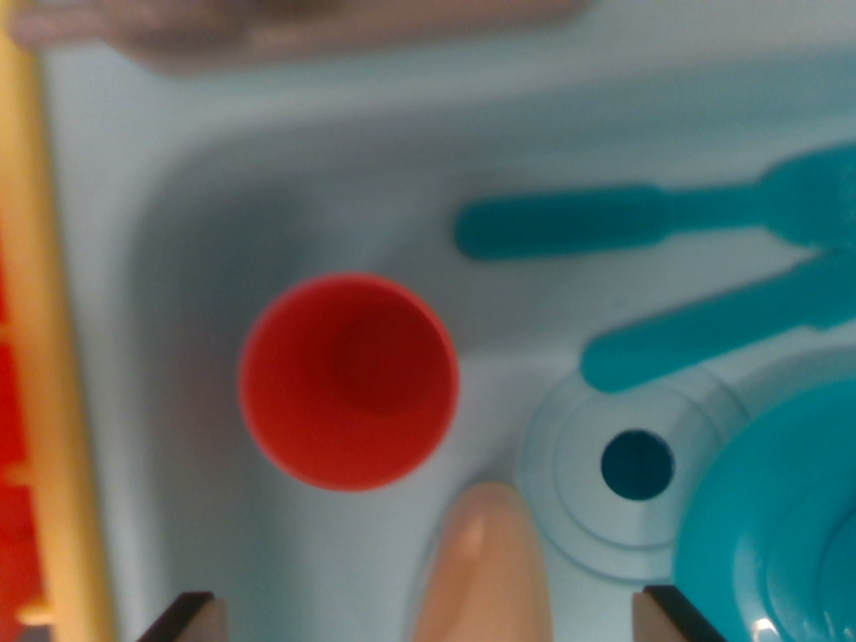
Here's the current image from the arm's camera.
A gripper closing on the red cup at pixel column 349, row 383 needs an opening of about 4.1 cm.
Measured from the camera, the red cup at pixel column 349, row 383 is 20.3 cm away.
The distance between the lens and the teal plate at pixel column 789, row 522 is 19.4 cm.
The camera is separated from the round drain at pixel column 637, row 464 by 20.5 cm.
